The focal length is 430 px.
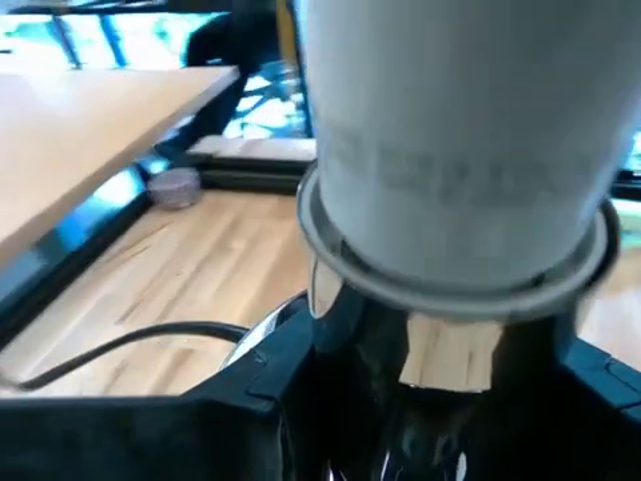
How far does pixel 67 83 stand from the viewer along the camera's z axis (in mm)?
1006

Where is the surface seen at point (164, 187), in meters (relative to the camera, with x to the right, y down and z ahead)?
(-0.220, -0.075, 0.644)

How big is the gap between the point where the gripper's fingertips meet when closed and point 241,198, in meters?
0.579

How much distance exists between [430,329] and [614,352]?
415 millimetres

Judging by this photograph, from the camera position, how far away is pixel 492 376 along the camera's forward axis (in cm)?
6.2

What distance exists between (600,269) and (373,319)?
0.033 m

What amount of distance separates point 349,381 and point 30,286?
22.44 inches

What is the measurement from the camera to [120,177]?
0.706m

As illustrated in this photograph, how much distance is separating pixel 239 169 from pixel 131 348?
33.6 centimetres

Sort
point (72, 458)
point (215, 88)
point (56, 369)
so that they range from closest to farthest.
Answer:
1. point (72, 458)
2. point (56, 369)
3. point (215, 88)

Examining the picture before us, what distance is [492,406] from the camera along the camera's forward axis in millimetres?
65

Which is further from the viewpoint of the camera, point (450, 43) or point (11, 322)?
point (11, 322)

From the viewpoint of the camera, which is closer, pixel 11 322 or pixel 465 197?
pixel 465 197

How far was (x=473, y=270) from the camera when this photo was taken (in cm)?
5.7

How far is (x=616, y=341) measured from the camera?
14.99 inches

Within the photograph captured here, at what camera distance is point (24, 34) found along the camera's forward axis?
8.101ft

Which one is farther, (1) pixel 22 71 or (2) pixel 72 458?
(1) pixel 22 71

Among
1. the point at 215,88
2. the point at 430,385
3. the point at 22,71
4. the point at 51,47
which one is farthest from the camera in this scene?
the point at 51,47

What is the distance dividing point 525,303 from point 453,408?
21 millimetres

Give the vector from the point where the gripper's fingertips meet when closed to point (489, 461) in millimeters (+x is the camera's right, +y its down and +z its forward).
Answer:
(8, 18, -36)

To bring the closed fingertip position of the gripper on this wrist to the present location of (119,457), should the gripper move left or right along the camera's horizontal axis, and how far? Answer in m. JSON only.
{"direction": "left", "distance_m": 0.039}

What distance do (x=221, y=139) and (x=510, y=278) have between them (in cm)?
80.6

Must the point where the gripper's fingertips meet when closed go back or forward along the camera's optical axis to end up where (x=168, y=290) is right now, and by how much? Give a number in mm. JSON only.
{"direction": "forward", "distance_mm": 414}

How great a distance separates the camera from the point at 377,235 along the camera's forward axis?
0.197 feet

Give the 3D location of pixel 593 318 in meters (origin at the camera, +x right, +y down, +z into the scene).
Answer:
(0.274, 0.078, 0.405)

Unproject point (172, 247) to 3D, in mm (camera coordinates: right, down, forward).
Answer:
(-191, 10, 588)

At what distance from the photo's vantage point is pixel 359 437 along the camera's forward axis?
0.250ft
